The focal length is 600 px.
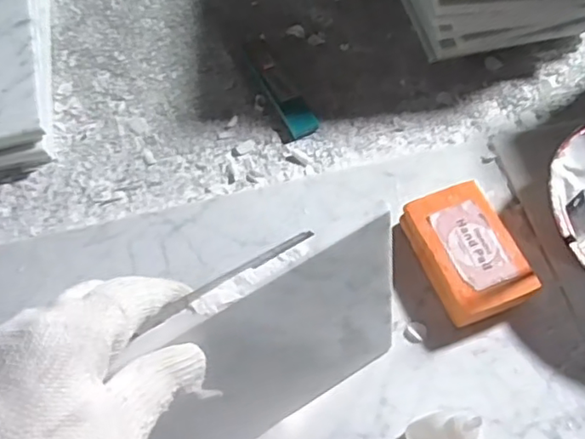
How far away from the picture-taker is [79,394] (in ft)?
0.704

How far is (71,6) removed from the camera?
1.970 ft

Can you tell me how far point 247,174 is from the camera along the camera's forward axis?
0.496 m

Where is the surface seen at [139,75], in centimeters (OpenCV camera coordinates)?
(-14.5, -13.6, 55.3)

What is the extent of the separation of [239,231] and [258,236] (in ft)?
0.052

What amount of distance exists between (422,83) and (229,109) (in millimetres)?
177

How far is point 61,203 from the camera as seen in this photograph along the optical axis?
0.488 meters

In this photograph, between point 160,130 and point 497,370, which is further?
point 160,130

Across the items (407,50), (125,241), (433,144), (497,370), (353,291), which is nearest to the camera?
(353,291)

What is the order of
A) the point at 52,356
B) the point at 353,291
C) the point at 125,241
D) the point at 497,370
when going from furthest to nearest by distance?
the point at 125,241 → the point at 497,370 → the point at 353,291 → the point at 52,356

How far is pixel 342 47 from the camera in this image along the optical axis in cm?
56.8

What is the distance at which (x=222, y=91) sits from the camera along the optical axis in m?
0.544

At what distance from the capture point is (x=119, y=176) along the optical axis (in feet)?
1.647

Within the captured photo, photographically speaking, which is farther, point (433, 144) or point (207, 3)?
point (207, 3)

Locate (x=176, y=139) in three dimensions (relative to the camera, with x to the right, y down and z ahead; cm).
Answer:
(-10.2, -7.0, 51.6)

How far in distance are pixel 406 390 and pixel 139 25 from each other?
16.76 inches

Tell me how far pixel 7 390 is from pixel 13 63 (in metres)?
0.372

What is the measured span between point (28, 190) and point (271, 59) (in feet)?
0.802

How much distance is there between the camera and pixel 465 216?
43.4cm

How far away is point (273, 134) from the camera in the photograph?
516 mm

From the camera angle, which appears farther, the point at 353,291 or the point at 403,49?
the point at 403,49

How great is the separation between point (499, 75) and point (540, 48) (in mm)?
56

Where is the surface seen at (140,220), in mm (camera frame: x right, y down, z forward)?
(-121, 1, 471)
